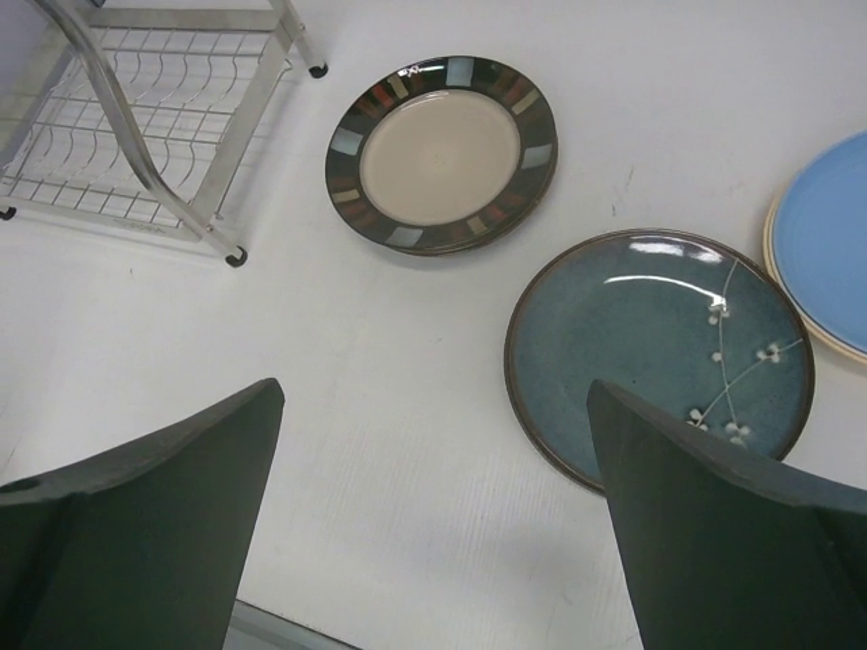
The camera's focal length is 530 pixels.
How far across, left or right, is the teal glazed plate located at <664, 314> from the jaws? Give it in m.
I'd say 0.187 m to the right.

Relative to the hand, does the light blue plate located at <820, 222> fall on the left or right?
The light blue plate located at <820, 222>? right.

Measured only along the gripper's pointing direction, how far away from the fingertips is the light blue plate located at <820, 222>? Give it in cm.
25.2 cm forward.

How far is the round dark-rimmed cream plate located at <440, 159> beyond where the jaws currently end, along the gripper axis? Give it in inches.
About 14.9 in along the axis.

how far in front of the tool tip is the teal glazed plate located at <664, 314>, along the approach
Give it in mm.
Something like 201 mm.

